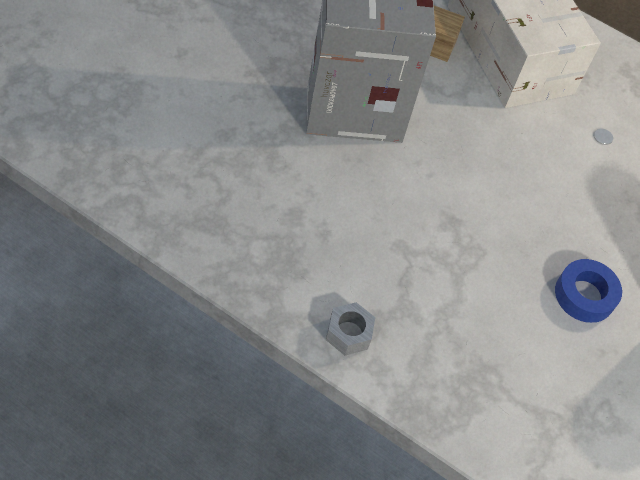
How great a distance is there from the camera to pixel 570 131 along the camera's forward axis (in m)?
1.03

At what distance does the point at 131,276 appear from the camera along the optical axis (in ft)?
5.59

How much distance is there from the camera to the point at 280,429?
1584 mm

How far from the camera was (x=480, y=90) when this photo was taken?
3.432 ft

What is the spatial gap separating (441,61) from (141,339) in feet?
2.66

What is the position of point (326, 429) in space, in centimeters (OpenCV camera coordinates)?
(1.1, 31.3, 159.4)

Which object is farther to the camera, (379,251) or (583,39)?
(583,39)

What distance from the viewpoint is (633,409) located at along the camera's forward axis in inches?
33.87

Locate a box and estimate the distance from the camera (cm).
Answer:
[368,67], 89.8 cm

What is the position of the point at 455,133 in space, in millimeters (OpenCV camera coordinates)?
(142, -111, 1009)

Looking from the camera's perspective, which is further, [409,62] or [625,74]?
[625,74]

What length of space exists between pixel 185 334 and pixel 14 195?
16.62 inches

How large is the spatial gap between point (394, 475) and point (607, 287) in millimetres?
756

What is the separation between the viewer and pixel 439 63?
3.478 feet

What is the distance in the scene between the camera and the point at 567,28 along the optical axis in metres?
1.00

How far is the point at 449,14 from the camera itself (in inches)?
41.34

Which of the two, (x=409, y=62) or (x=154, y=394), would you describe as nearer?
(x=409, y=62)

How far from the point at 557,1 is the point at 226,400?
2.882 feet
